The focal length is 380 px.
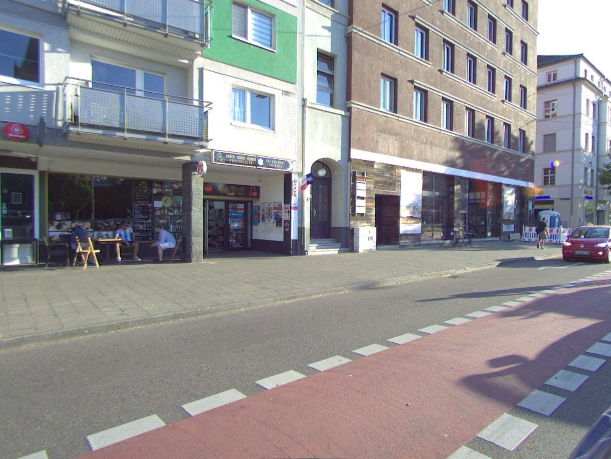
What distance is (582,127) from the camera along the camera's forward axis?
36812mm

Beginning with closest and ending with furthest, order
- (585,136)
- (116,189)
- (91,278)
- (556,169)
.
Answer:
1. (91,278)
2. (116,189)
3. (585,136)
4. (556,169)

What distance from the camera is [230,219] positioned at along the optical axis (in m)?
16.3

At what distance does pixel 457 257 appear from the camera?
568 inches

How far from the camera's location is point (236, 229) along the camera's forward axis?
16.5m

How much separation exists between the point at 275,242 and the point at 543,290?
377 inches

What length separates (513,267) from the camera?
12964 mm

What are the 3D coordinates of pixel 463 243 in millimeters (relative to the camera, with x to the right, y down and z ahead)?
(8824, 748, 21094)

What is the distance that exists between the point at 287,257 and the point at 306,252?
4.63 ft

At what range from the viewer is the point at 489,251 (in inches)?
669

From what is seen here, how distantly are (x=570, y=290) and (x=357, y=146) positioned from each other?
33.1 feet

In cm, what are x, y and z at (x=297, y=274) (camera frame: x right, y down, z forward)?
(-20, 114, 1008)

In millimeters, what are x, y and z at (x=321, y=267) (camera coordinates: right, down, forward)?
(483, 1094, 11306)

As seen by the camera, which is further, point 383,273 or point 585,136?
point 585,136

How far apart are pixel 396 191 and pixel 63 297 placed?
14553 mm

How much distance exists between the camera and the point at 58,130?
9.69 meters

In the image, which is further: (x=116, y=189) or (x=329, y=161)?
(x=116, y=189)

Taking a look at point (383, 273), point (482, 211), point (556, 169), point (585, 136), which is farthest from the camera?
point (556, 169)

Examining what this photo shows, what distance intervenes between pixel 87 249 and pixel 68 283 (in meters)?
2.53

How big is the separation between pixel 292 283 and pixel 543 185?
132 feet

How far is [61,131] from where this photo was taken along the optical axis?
9.73 meters

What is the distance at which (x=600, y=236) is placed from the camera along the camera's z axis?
15.2 m

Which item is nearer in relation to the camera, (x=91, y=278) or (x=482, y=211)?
(x=91, y=278)
